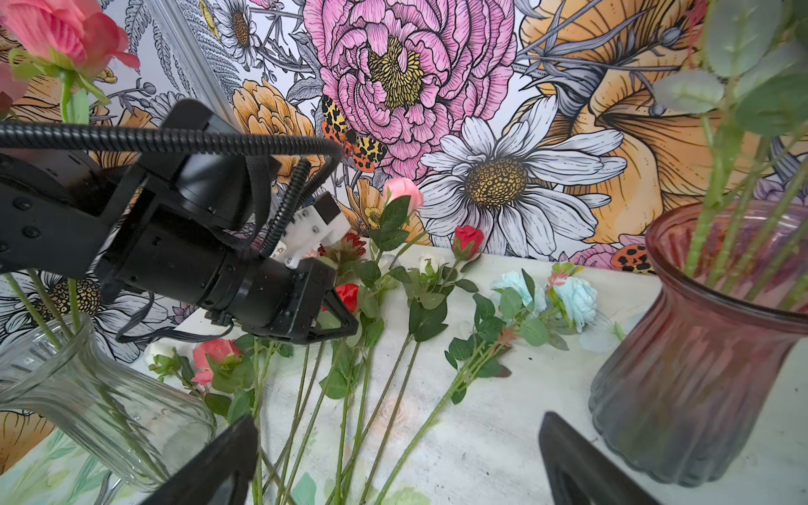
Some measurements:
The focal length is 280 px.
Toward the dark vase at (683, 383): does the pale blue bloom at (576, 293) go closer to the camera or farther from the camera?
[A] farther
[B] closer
B
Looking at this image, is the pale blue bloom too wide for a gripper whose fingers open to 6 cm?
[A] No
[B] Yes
A
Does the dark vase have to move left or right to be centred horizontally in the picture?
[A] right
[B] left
B
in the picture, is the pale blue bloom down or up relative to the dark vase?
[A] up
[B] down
A
